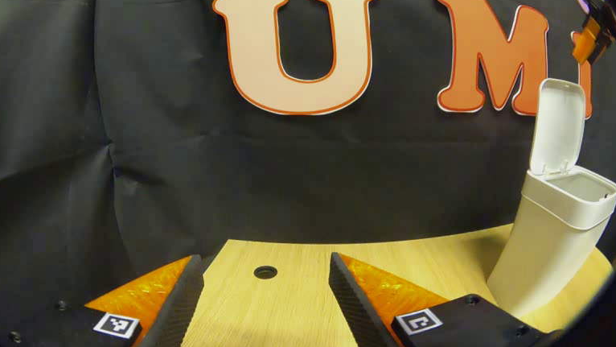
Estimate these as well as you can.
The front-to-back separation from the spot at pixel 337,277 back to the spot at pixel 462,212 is 46.5 centimeters.
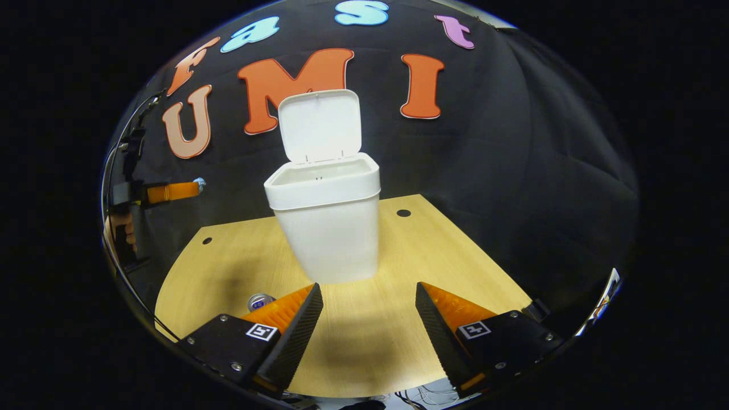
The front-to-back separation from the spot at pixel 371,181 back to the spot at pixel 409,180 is 41.9 centimeters.
